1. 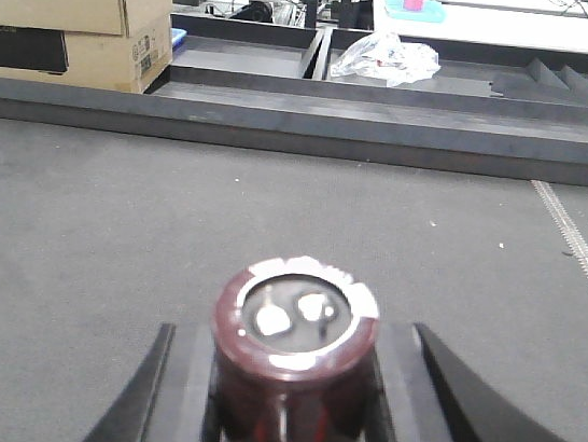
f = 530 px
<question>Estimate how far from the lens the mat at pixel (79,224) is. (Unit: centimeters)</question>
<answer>It's roughly 70.9 cm from the lens.</answer>
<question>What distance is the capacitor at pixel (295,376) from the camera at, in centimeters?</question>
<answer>The capacitor at pixel (295,376) sits about 8.9 cm away.</answer>
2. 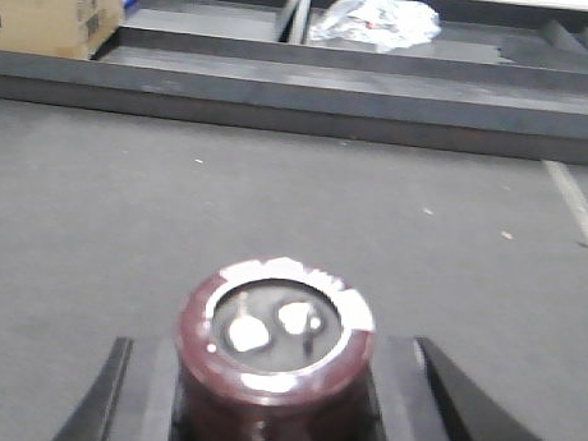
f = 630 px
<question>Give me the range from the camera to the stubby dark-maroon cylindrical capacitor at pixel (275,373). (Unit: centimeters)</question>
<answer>9.5 cm or so.</answer>
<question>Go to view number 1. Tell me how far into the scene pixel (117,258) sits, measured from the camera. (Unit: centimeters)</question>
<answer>Roughly 65.8 cm.</answer>
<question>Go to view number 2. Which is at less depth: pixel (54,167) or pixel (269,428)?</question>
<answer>Pixel (269,428) is closer.</answer>
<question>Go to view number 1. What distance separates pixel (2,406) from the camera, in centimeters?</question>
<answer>Roughly 47.1 cm from the viewpoint.</answer>
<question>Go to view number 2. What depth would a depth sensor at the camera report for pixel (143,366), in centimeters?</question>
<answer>Depth: 10.1 cm.</answer>
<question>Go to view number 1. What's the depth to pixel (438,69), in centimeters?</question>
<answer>It's roughly 162.8 cm from the lens.</answer>
